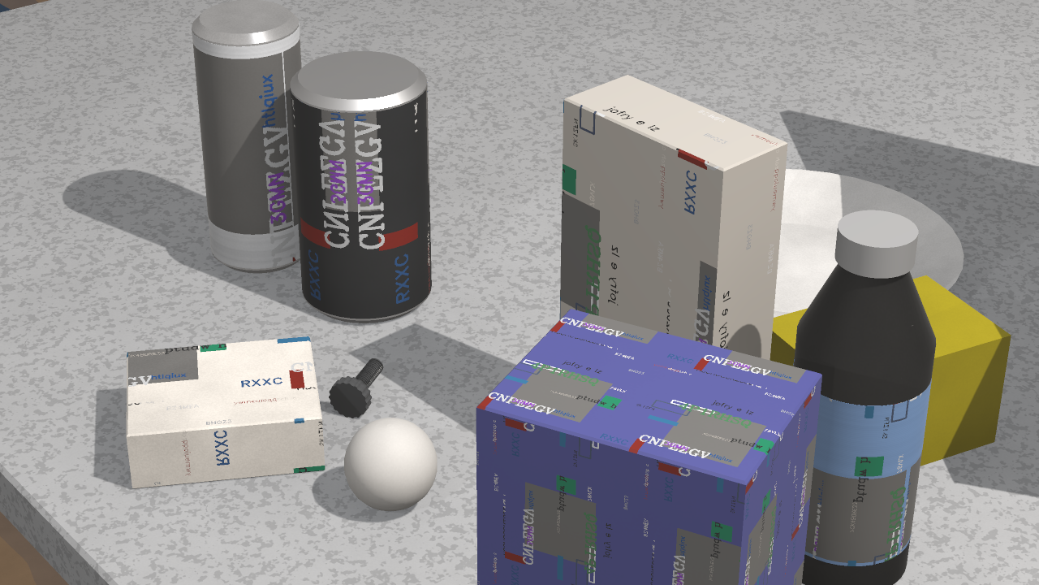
> Estimate the distance between the camera and the surface at <365, 184>.
Roughly 914 millimetres
> How far from the camera would you say the can at <248, 132> is?
Roughly 955 millimetres
> what depth is the surface at <206, 487> at
Roughly 836 millimetres
> Checking: how far is the bolt at <355, 391> from my camera right now?
Roughly 875 millimetres
> In this picture, how far from the camera is the ball at <390, 464>?
Roughly 797 millimetres
> what's the real distance the can at <248, 132> to the bolt at <355, 391>
Roughly 160 millimetres
